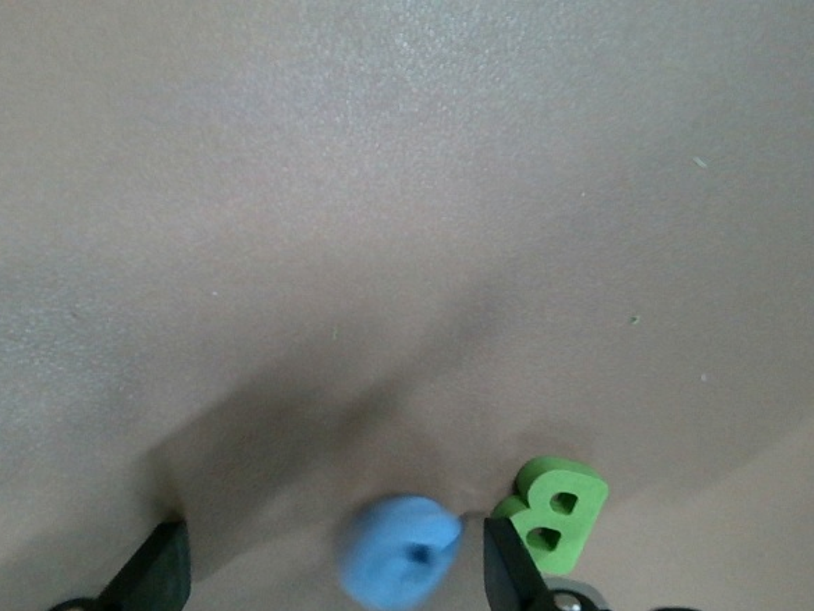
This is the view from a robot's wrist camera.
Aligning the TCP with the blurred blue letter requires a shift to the right.
